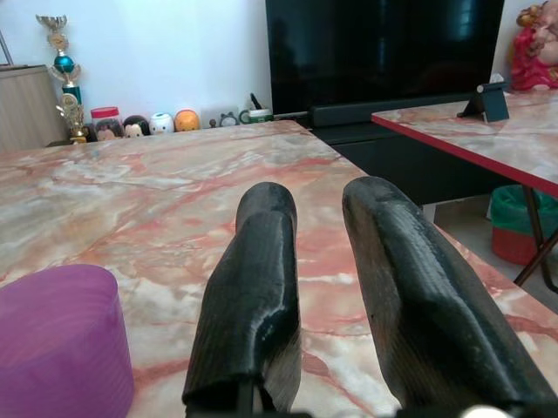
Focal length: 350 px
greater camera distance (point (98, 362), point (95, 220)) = point (95, 220)
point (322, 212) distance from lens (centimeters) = 43
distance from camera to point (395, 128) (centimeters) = 83
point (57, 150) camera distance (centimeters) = 81
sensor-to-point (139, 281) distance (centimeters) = 33
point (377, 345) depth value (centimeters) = 9
